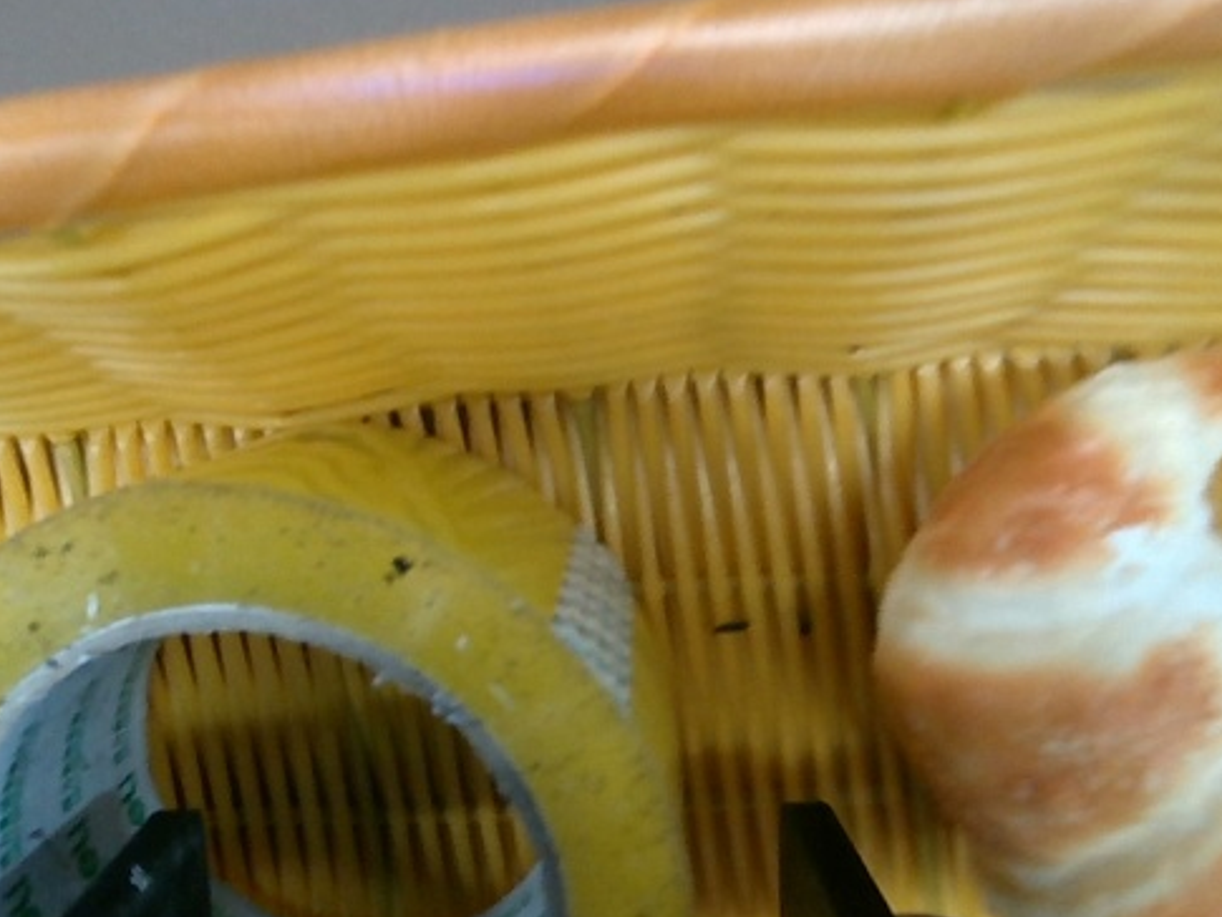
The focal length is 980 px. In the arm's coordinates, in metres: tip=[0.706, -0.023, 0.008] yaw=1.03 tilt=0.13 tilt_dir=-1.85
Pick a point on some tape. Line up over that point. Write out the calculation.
Tape: at (379, 547)
Spot straight below the gripper: (502, 801)
Offset right in the image ≈ -0.004 m
Offset up in the image ≈ 0.058 m
Image right, in the arm's axes = (cos(yaw), sin(yaw)) = (cos(1.03), sin(1.03)) = (0.515, 0.857)
Image up, in the arm's axes = (-sin(yaw), cos(yaw)) = (-0.857, 0.515)
Move = offset right × image right + offset up × image up = -0.004 × (0.515, 0.857) + 0.058 × (-0.857, 0.515) = (-0.052, 0.026) m
New position = tip + move = (0.706, -0.023) + (-0.052, 0.026) = (0.654, 0.003) m
Length of the move = √((-0.052)² + 0.026²) = 0.058 m
Lined up before the move (within 0.02 m)? 0.058 ≥ 0.02, so no
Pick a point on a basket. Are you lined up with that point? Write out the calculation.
Basket: at (724, 260)
Spot straight below the gripper: (502, 801)
Offset right in the image ≈ 0.036 m
Offset up in the image ≈ 0.090 m
Image right, in the arm's axes = (cos(yaw), sin(yaw)) = (cos(1.03), sin(1.03)) = (0.515, 0.857)
Image up, in the arm's axes = (-sin(yaw), cos(yaw)) = (-0.857, 0.515)
Move = offset right × image right + offset up × image up = 0.036 × (0.515, 0.857) + 0.090 × (-0.857, 0.515) = (-0.059, 0.077) m
New position = tip + move = (0.706, -0.023) + (-0.059, 0.077) = (0.647, 0.054) m
Length of the move = √((-0.059)² + 0.077²) = 0.097 m
Lined up (within 0.02 m)? 0.097 ≥ 0.02, so no
